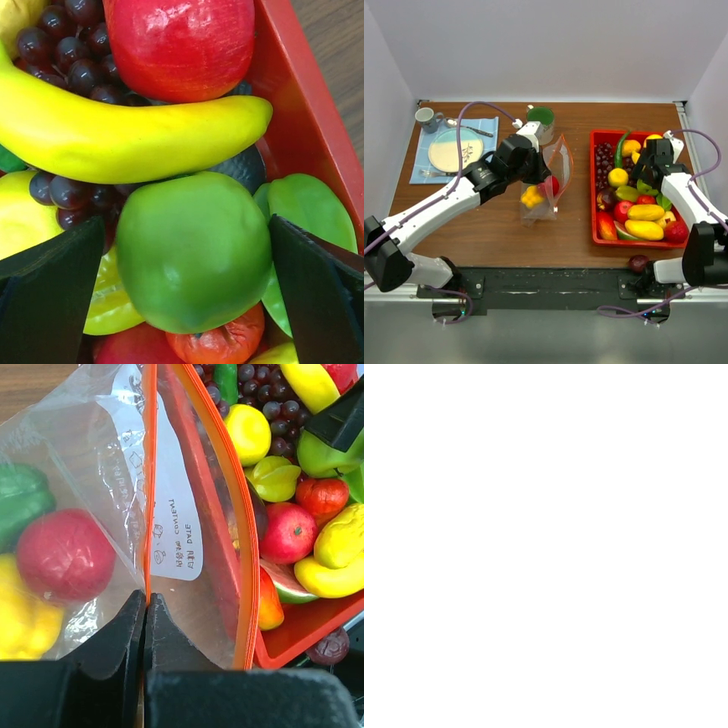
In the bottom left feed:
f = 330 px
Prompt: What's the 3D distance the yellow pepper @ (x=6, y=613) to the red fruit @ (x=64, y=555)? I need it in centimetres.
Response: around 6.1 cm

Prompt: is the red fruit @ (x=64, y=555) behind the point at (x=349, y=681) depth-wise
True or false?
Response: false

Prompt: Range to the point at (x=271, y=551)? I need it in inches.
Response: around 15.4 in

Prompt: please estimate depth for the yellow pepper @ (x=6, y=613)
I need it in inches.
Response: around 9.2 in

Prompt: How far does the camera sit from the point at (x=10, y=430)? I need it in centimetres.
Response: around 29.7 cm

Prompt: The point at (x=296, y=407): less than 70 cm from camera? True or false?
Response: true

